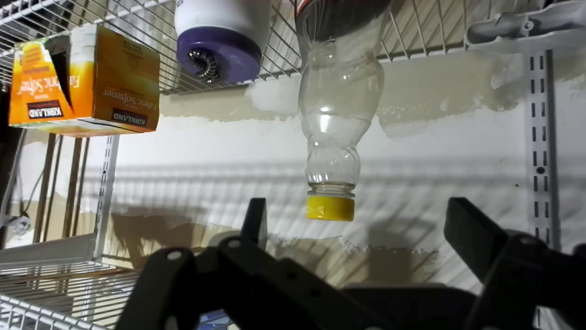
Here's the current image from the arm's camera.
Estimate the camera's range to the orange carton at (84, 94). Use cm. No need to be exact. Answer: I'd estimate 44 cm.
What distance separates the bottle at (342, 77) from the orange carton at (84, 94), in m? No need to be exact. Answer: It comes to 0.36 m.
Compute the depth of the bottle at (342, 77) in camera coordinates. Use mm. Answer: The camera is 258 mm from the bottle at (342, 77).
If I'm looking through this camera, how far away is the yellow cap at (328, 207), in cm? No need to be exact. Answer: 23 cm, roughly.
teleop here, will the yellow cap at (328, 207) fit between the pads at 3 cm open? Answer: yep
